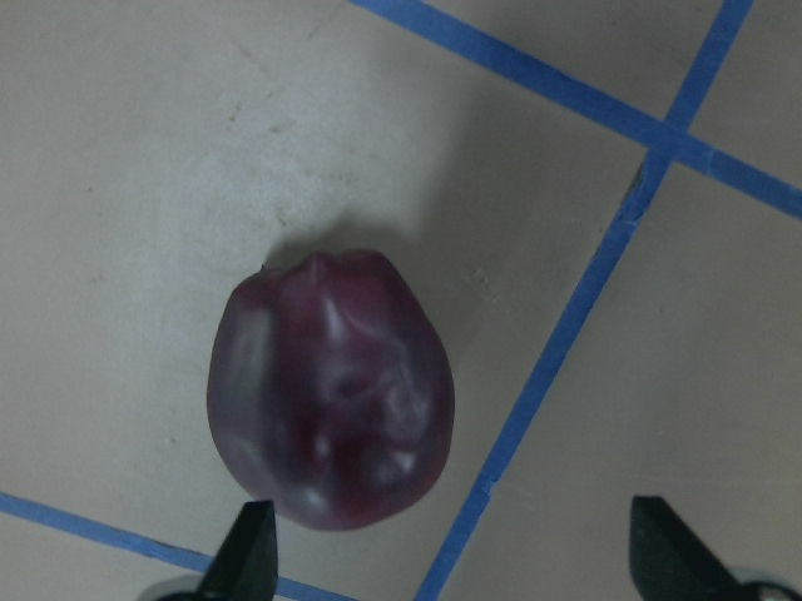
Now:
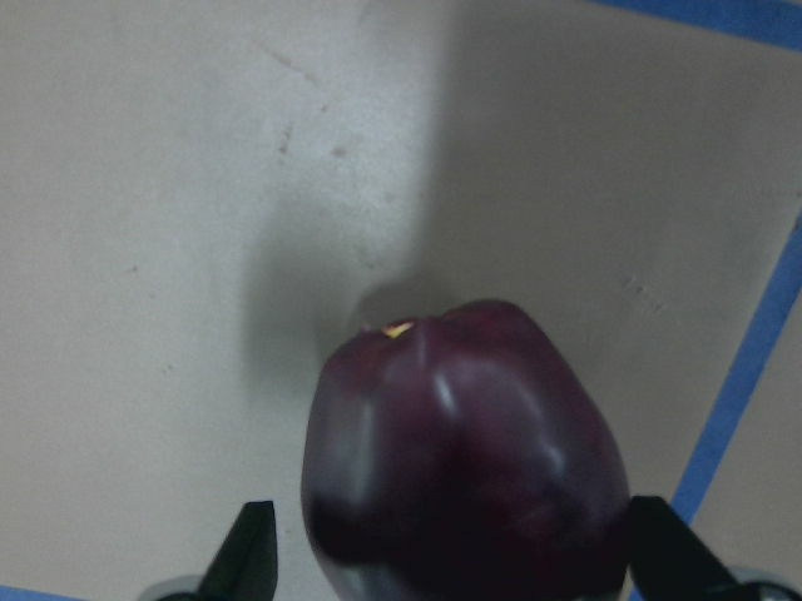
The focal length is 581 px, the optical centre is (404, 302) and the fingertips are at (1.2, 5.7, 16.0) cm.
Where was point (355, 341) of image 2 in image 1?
[262, 272]
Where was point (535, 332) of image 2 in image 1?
[398, 277]
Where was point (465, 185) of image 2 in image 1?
[366, 176]
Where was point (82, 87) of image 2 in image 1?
[81, 36]
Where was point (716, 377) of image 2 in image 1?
[531, 358]
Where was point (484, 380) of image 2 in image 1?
[358, 299]
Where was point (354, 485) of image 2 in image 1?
[249, 374]
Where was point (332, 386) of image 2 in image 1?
[240, 302]
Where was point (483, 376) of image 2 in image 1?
[357, 297]
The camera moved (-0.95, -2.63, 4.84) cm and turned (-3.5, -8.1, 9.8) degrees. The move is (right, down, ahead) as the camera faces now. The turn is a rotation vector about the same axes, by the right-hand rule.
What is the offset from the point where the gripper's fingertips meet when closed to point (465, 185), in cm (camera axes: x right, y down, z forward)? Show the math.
In image 1: (366, 176)
Lens distortion: small
With the camera's turn undone = (366, 176) rotated by (3.5, 8.1, -9.8) degrees = (424, 140)
Shift in y = 140 - 185 = -45 px
Pixels from centre = 140 - 302 = -162 px
Depth = (focal length * move down - pixels from centre * move ahead) / shift = (581 * (-2.63) - (-162) * 4.84) / (-45) = (-1528.03 - (-784.08)) / (-45) = -743.95 / (-45) = 16.5 cm
Right of the camera = (x - centre x) * depth / focal length = (465 - 404) * 16.5 / 581 = 1.7 cm
Down from the camera = (y - centre y) * depth / focal length = (185 - 302) * 16.5 / 581 = -3.3 cm
From the fingertips = (right, down, depth) - fingertips = (1.7, -3.3, 16.5) - (1.2, 5.7, 16.0) = (0.5, -9.0, 0.5) cm
Would closing now pinch that exact spot? no
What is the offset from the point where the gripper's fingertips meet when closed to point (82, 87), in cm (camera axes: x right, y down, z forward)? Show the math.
In image 1: (81, 36)
Lens distortion: small
With the camera's turn undone = (81, 36) rotated by (3.5, 8.1, -9.8) degrees = (134, 63)
Shift in x = 134 - 82 = 52 px
Pixels from centre = 134 - 404 = -270 px
Depth = (focal length * move right - pixels from centre * move ahead) / shift = (581 * (-0.95) - (-270) * 4.84) / 52 = (-551.95 - (-1306.8)) / 52 = 754.85 / 52 = 14.5 cm
Right of the camera = (x - centre x) * depth / focal length = (82 - 404) * 14.5 / 581 = -8.0 cm
Down from the camera = (y - centre y) * depth / focal length = (87 - 302) * 14.5 / 581 = -5.4 cm
From the fingertips = (right, down, depth) - fingertips = (-8.0, -5.4, 14.5) - (1.2, 5.7, 16.0) = (-9.2, -11.1, -1.5) cm
Would closing now pinch that exact spot? no
